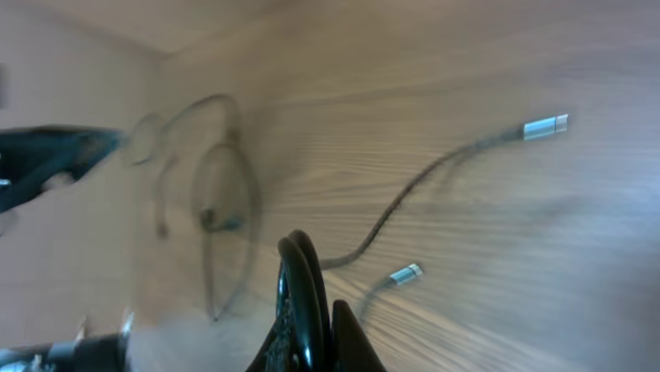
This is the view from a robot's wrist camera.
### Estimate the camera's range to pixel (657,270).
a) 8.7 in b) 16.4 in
a

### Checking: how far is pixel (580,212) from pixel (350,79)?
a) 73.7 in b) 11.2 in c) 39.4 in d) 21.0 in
b

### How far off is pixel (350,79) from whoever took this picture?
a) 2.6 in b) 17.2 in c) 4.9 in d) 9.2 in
b

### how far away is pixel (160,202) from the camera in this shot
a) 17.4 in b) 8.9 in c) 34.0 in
c

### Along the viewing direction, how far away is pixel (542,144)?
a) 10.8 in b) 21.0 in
a

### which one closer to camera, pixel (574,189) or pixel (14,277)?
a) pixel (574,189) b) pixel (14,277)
a

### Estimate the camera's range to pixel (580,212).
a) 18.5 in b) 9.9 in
b

